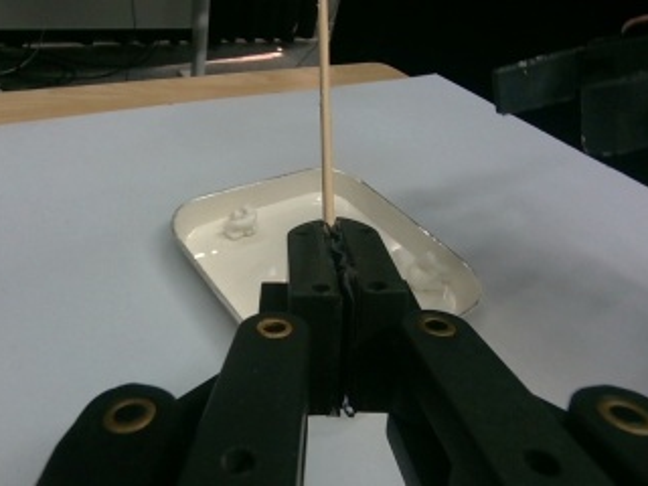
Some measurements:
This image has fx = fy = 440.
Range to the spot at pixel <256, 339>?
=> 67 mm
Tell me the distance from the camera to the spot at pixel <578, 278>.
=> 338 mm
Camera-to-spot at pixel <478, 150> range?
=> 471 mm
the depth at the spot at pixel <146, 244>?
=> 259 mm
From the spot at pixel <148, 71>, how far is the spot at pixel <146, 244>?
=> 1902 mm
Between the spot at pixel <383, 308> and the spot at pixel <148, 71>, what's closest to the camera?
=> the spot at pixel <383, 308>
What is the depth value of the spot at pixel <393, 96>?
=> 534 mm
